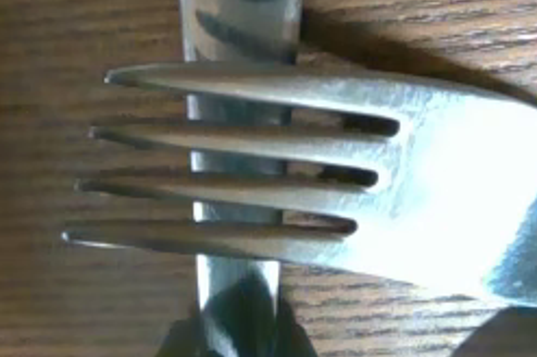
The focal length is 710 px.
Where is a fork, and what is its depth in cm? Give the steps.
Location: (503, 212)
Edge pixels: (501, 302), (536, 107)
Size in pixels = √((536 − 501)² + (302 − 107)²) = 198 px
Real size ≈ 2.4 cm
Depth = focal length × real size ÷ size in pixels = 710 × 2.4 ÷ 198 = 8.6 cm
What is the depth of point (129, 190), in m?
0.09
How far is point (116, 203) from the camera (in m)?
0.09
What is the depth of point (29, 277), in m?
0.10
